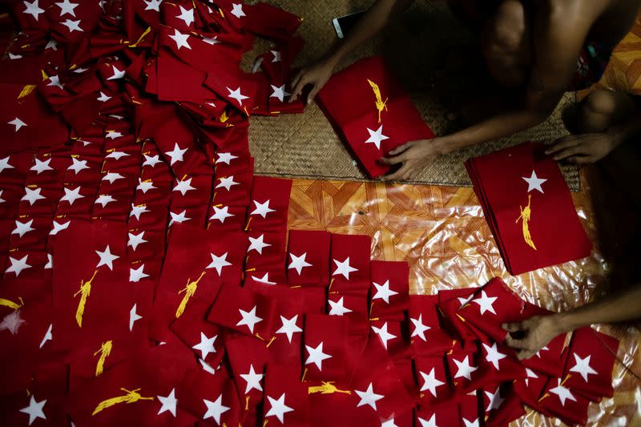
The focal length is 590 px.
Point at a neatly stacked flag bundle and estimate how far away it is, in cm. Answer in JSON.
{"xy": [528, 208], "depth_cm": 146.9}
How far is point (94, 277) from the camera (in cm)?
133.1
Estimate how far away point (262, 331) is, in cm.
130.5
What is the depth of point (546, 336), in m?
1.30
